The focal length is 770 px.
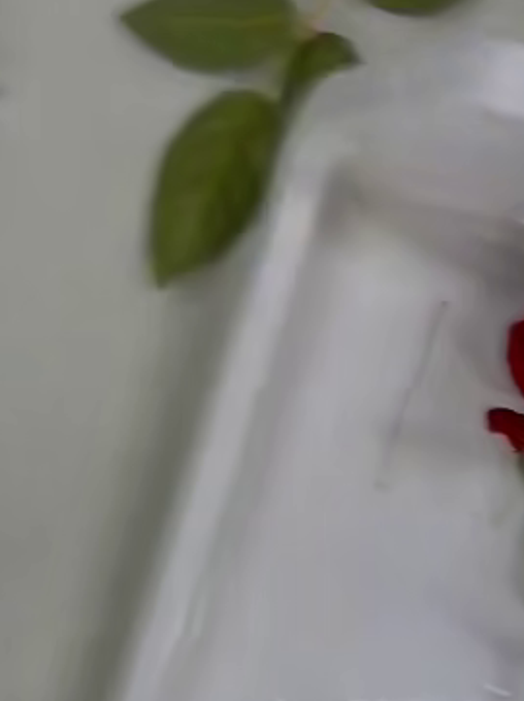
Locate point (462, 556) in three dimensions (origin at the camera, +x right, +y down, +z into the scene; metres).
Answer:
(0.079, 0.081, 0.305)

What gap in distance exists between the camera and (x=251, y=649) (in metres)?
0.314

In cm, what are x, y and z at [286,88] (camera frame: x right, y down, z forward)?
(0.8, -9.3, 27.7)

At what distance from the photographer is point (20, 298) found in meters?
0.292

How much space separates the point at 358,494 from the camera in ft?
0.992

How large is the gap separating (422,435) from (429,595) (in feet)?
0.218

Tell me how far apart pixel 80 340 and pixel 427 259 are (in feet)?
0.442

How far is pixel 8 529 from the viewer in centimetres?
30.8

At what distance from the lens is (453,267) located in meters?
0.288

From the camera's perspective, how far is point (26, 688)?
1.051 feet

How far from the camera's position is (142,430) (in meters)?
0.300

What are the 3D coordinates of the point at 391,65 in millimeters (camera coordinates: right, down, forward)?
(44, -99, 275)

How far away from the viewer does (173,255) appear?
0.286 meters

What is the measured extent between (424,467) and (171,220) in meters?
0.135

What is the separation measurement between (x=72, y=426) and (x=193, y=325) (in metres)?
0.064

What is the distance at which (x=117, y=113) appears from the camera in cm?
28.1

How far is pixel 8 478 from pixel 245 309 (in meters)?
0.120
